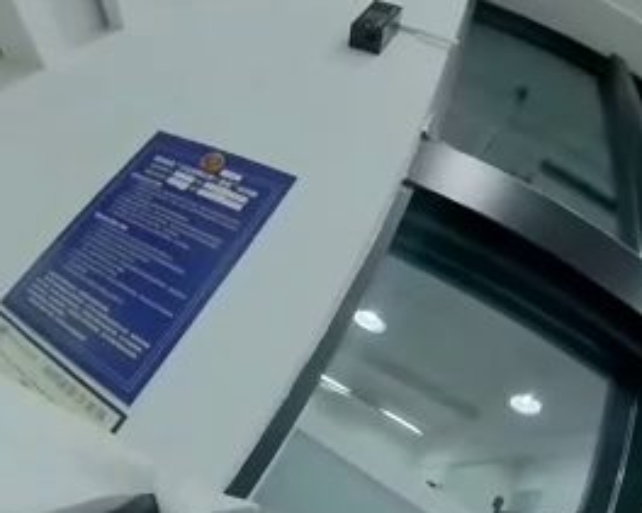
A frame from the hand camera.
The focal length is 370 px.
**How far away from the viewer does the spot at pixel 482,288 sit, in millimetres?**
around 1113 mm

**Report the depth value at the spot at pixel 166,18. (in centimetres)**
around 103.1 cm

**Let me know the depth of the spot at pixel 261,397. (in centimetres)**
around 43.8 cm

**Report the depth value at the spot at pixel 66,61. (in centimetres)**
around 88.0 cm

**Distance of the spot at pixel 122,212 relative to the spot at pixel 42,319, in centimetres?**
around 22.8 cm

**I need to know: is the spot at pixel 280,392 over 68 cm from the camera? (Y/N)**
N

